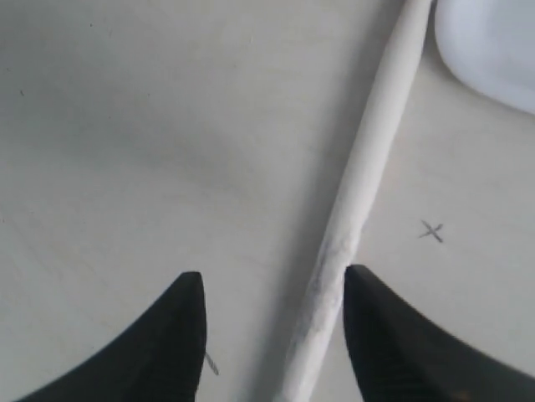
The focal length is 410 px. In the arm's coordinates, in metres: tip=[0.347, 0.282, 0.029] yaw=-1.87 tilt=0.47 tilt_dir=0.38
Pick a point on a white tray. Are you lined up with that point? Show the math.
White tray: at (486, 37)
Going straight down, the gripper lands at: (305, 267)
Offset right in the picture ≈ 0.065 m
Offset up in the picture ≈ 0.090 m
Picture right, in the arm's axes = (cos(yaw), sin(yaw)) = (cos(-1.87), sin(-1.87)) = (-0.295, -0.956)
Picture up, in the arm's axes = (-sin(yaw), cos(yaw)) = (0.956, -0.295)
Move = offset right × picture right + offset up × picture up = 0.065 × (-0.295, -0.956) + 0.090 × (0.956, -0.295) = (0.067, -0.089) m
New position = tip + move = (0.347, 0.282) + (0.067, -0.089) = (0.414, 0.193) m
Distance to move = √(0.067² + (-0.089)²) = 0.111 m
Lined up (within 0.02 m)? 0.111 ≥ 0.02, so no
